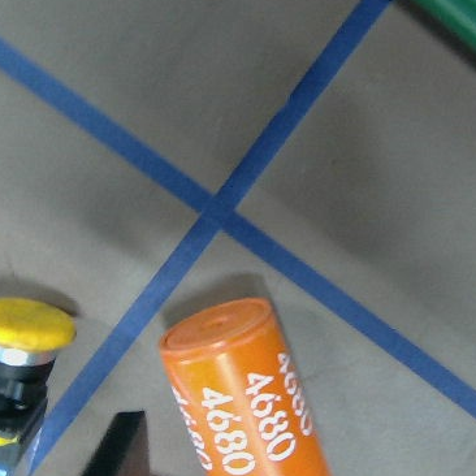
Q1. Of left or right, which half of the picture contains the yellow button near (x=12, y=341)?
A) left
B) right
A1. A

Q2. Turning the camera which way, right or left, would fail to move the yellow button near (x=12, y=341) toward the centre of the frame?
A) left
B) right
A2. B

